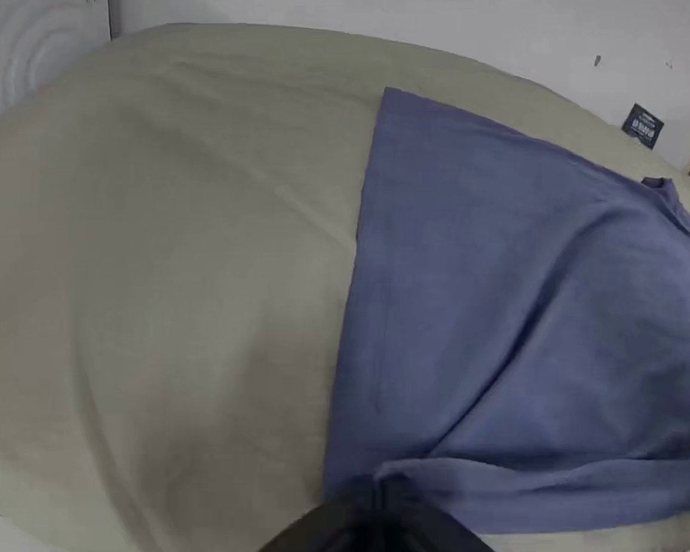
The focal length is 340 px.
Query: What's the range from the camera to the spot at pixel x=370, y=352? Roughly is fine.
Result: approximately 16 cm
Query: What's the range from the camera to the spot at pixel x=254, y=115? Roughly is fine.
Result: approximately 31 cm
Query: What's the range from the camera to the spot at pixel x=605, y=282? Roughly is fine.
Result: approximately 22 cm
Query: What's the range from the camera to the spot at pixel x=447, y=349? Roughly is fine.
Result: approximately 16 cm
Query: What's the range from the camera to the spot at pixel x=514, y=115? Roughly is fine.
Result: approximately 48 cm
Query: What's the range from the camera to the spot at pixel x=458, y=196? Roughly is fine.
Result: approximately 26 cm
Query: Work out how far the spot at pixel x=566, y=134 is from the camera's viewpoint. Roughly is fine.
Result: approximately 49 cm
